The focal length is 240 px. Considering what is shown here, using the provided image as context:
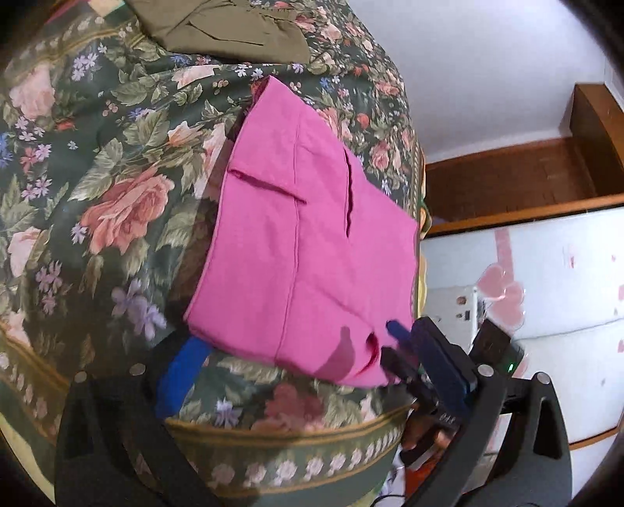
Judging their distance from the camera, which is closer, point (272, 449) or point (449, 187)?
point (272, 449)

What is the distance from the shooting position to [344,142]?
0.941ft

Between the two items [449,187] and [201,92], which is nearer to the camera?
[201,92]

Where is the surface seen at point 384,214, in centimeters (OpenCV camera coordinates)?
(9.6, -4.9, 31.1)

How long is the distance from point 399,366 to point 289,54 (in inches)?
15.06

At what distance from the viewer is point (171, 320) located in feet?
0.280

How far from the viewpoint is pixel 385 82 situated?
48.0 centimetres

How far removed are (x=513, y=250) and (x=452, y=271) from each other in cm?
44.1

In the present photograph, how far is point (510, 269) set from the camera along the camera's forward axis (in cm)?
108.2

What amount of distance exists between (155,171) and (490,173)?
2.483 meters

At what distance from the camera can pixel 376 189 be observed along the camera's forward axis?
314 mm

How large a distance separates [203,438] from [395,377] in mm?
185

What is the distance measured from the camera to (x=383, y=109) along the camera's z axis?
408 mm

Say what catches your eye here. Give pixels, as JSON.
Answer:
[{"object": "olive garment", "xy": [229, 31]}]

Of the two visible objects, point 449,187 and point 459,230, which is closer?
point 459,230

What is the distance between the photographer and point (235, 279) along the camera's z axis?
102 millimetres

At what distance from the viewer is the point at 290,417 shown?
0.105 m

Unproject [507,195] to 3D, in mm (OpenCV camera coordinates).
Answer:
(1737, -494, 1577)
